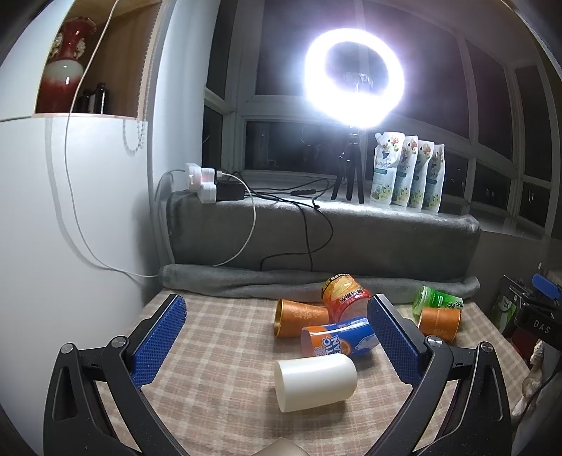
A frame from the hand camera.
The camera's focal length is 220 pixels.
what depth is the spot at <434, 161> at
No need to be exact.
529 millimetres.
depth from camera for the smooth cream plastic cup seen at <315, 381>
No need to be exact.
201 millimetres.
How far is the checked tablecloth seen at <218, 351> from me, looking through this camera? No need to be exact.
302 millimetres.
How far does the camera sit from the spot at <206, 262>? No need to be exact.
489 millimetres.
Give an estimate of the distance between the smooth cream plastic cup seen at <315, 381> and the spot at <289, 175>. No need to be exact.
1074 millimetres.
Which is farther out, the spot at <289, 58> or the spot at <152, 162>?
The spot at <289, 58>.
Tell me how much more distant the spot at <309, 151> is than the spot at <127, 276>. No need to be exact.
755 millimetres.
